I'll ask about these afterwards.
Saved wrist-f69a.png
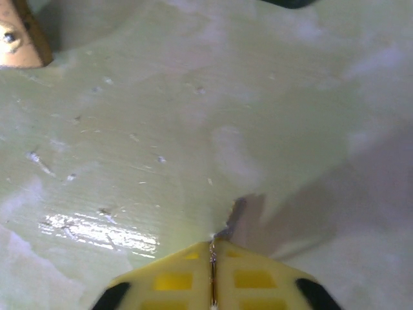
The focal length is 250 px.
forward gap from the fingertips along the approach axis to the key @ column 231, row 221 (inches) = 0.4
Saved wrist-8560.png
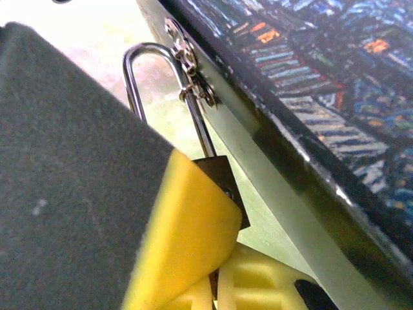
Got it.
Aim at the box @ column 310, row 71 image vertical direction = up
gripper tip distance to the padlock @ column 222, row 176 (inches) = 1.2
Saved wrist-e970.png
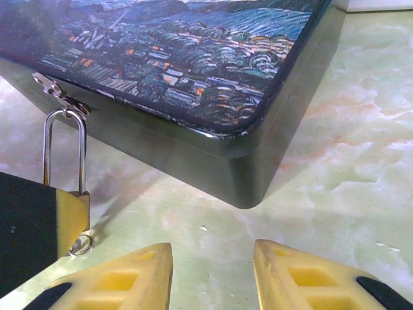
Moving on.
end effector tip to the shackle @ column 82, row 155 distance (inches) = 4.5
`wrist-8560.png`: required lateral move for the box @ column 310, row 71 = right
